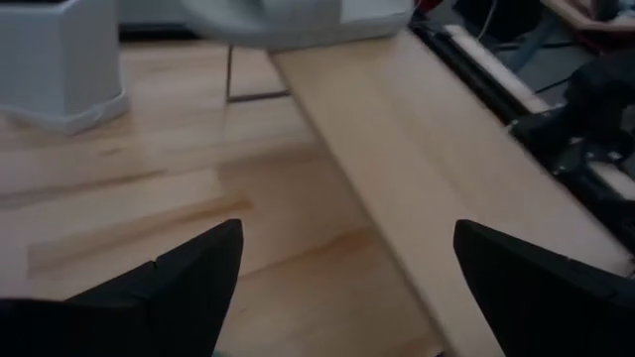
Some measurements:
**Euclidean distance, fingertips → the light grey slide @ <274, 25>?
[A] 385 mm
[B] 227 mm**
B

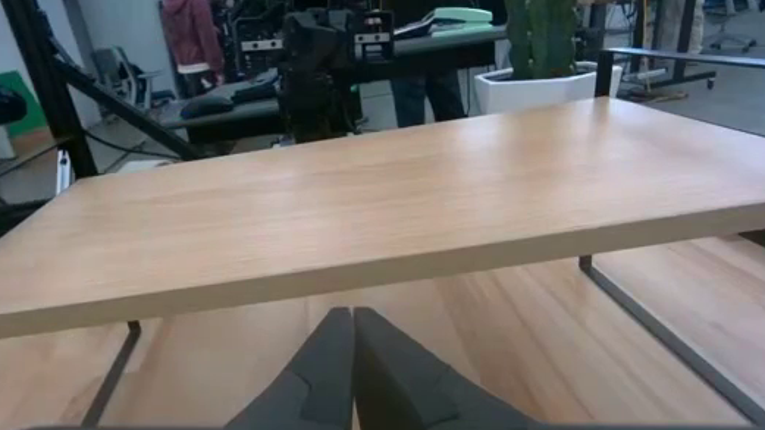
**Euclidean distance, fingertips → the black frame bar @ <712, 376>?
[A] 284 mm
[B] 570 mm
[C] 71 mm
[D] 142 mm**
A

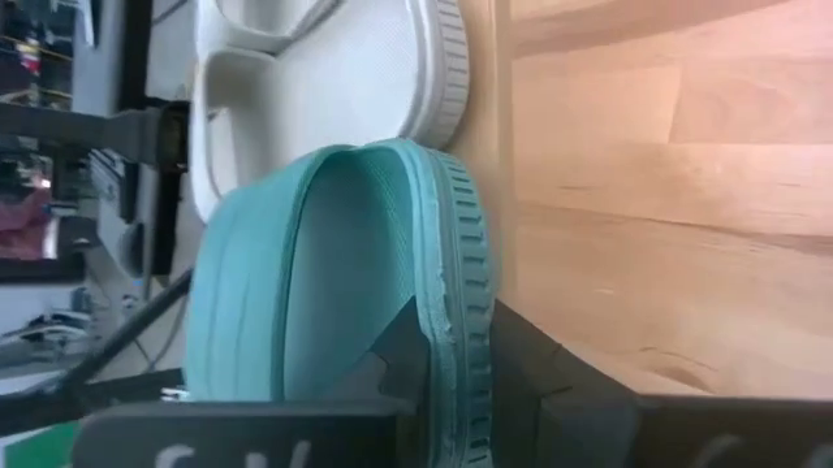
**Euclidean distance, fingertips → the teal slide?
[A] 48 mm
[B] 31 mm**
A

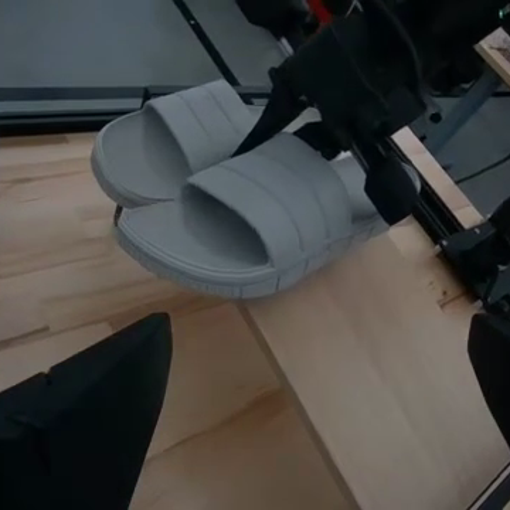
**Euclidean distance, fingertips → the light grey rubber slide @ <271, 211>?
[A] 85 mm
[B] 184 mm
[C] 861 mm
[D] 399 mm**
B

